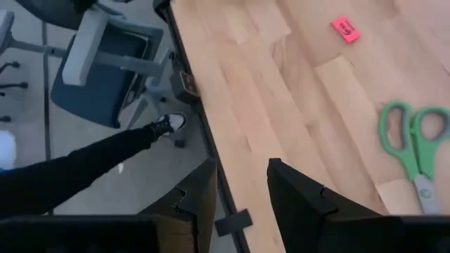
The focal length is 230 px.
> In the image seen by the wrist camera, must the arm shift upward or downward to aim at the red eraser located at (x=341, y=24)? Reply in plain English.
Up, in the image.
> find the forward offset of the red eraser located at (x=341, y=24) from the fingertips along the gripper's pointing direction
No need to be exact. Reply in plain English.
Estimated 0.29 metres.
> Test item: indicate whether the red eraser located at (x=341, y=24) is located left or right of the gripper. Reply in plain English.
From what I can see, right.
